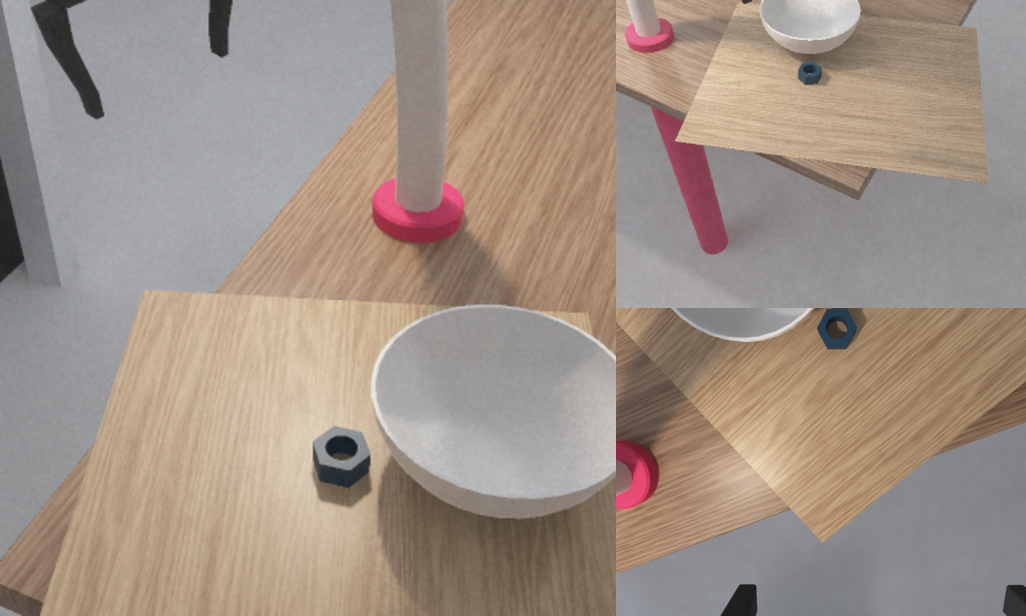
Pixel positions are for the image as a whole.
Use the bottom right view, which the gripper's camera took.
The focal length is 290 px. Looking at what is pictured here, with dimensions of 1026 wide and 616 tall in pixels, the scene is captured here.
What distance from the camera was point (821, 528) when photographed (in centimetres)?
39.0

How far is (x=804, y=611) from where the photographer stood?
1365 millimetres

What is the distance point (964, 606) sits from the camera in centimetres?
131.0

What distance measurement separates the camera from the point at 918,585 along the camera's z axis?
1.30 meters

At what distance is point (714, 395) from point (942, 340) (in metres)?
0.28

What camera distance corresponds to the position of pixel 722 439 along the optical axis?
0.38 metres

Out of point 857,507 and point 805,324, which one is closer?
point 805,324

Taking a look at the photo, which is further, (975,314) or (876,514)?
(876,514)

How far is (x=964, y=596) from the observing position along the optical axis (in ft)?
4.26

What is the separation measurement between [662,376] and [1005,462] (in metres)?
1.25

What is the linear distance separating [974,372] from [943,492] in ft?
3.15

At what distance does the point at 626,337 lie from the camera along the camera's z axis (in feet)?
1.17

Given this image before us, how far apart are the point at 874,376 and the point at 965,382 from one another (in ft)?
0.35

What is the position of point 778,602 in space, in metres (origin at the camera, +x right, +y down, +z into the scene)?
(-0.201, 0.660, 1.363)

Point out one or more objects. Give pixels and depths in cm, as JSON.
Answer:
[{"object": "nut", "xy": [835, 317], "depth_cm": 32.2}]

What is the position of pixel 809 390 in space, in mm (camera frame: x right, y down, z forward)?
(-15, -88, 355)

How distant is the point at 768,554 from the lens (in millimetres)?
1317

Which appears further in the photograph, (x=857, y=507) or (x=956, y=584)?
(x=956, y=584)
